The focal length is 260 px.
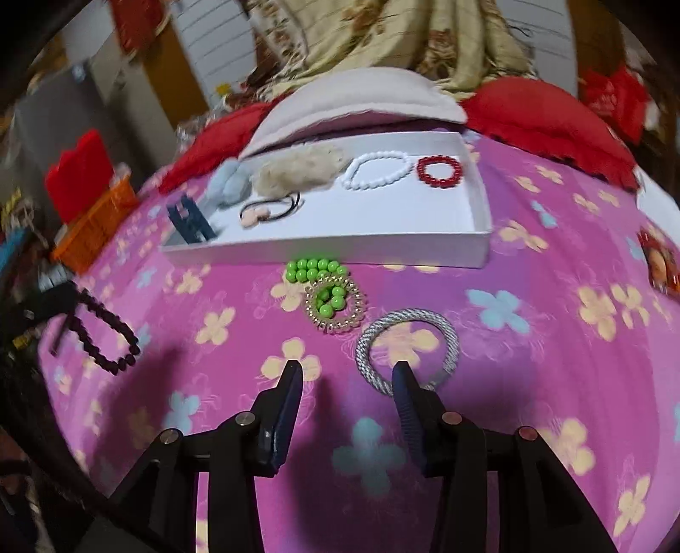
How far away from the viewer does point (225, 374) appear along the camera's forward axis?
0.166 meters

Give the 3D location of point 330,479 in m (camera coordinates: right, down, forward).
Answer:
(-0.006, 0.090, 0.112)

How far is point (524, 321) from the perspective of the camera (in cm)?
13.4

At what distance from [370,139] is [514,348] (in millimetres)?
296

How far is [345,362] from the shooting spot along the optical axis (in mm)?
151

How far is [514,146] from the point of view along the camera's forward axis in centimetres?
27.1

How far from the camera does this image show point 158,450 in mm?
56

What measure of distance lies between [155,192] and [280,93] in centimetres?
51.8

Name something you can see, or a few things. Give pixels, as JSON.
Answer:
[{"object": "dark beaded bracelet", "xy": [106, 332]}, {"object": "green bead bracelet", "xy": [317, 270]}, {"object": "clear coil hair tie", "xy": [336, 304]}, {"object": "silver twisted ring", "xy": [408, 349]}]

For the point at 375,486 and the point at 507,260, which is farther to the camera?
the point at 507,260

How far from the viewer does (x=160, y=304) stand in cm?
23.9

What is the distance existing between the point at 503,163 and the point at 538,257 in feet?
0.561

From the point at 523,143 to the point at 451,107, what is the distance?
0.128 metres

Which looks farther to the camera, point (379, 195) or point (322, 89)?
point (322, 89)

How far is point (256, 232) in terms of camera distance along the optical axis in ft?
0.850

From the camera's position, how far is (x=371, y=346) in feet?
0.502

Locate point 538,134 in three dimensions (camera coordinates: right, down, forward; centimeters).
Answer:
(28.8, -24.8, 24.4)

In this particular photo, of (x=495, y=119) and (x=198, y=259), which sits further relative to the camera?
(x=495, y=119)
